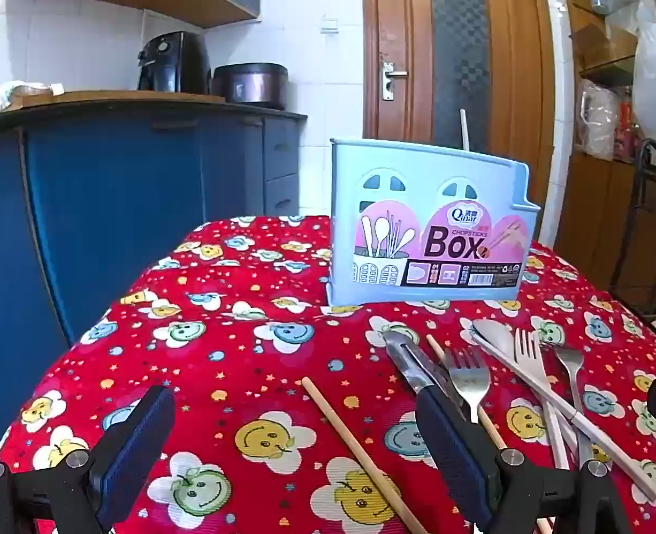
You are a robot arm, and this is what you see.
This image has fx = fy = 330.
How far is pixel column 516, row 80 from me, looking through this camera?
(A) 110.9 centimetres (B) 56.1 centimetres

A

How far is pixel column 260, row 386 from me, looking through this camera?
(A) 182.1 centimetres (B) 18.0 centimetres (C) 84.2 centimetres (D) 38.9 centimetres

B

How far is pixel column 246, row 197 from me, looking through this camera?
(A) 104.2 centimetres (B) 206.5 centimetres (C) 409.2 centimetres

A

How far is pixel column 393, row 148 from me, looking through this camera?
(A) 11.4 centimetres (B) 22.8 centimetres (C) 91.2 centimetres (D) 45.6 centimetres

B

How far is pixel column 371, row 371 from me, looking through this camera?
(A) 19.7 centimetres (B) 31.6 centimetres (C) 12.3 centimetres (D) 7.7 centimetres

A

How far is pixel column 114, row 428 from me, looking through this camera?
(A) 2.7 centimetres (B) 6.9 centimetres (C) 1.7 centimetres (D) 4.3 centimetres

B

